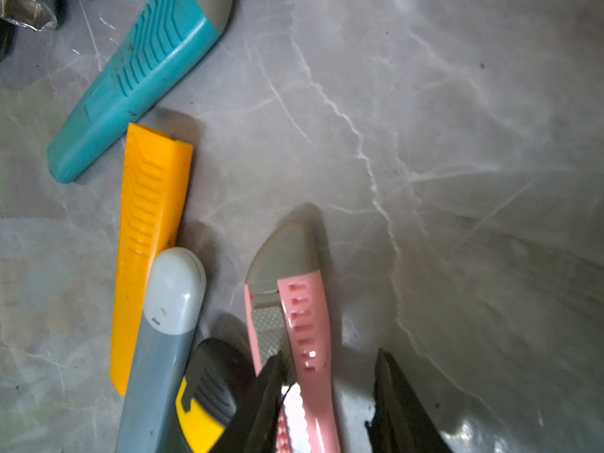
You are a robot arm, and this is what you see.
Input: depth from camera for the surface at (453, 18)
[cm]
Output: About 8 centimetres.
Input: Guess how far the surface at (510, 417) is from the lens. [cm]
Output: Its depth is about 8 centimetres.
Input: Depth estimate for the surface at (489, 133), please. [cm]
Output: 8 centimetres.
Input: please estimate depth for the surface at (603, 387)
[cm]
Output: 7 centimetres, roughly.
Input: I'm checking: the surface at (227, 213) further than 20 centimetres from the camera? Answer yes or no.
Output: no
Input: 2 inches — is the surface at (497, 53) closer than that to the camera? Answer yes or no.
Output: no
